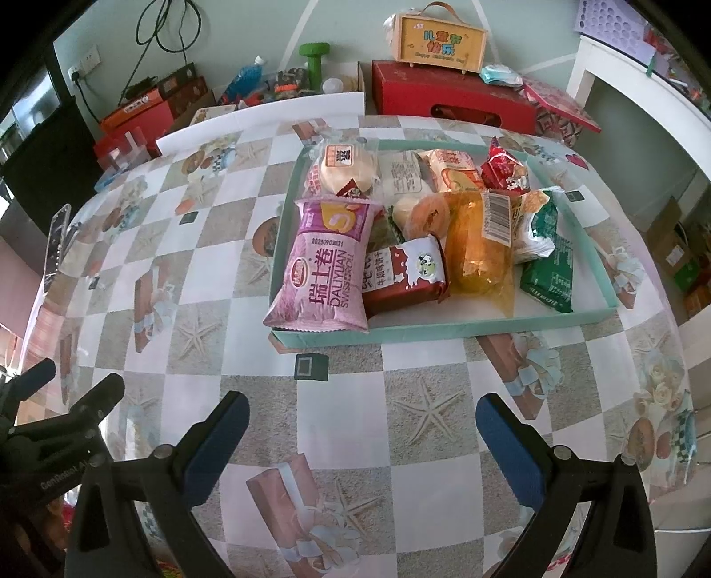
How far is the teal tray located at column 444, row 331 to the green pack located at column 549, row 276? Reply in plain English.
approx 10.4 centimeters
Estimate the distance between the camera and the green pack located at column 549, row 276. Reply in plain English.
Approximately 18.3 centimeters.
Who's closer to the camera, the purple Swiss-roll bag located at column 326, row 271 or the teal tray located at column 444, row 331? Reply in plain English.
The purple Swiss-roll bag is closer to the camera.
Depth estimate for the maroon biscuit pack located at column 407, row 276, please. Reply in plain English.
Estimated at 17.5 centimeters.
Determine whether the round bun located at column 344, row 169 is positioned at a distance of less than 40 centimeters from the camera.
Yes
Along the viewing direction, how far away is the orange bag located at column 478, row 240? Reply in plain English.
17.4 centimeters from the camera.
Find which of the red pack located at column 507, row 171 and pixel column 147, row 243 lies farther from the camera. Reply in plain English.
I think pixel column 147, row 243.
